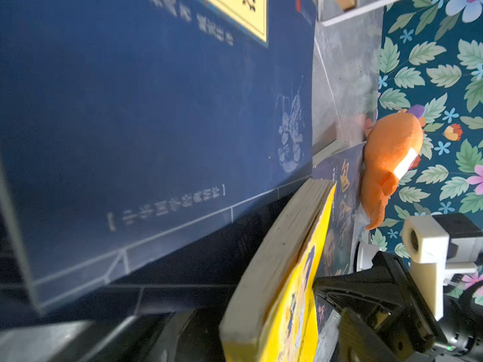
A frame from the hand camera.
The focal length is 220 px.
**Question:** Would a hand coming straight in from the left edge of the frame pass the orange plush toy at [393, 145]'s horizontal position before reaching the navy book at [139, 107]'s?
[a] yes [b] no
**Answer:** b

**Question:** If someone blew on the navy book at [139, 107] from the side facing away from the middle of the photo, which way would it drift in the image, right or left?
[a] left [b] right
**Answer:** b

